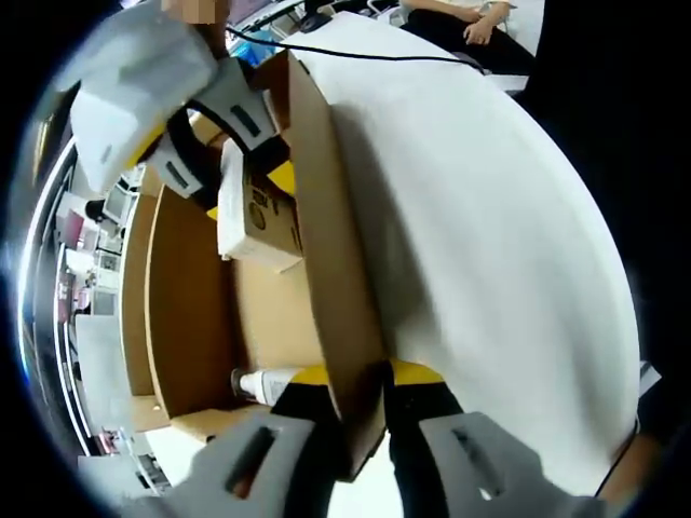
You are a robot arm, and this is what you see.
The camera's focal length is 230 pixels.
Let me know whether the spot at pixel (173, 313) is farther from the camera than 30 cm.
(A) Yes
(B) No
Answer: B
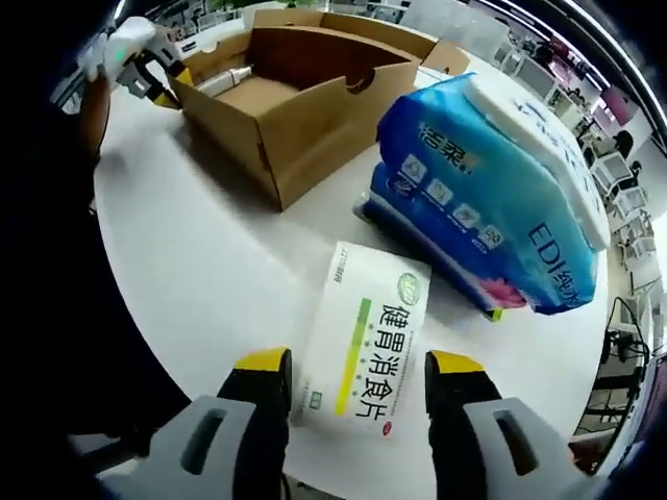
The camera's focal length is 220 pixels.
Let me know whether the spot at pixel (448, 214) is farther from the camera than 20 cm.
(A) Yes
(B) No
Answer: B
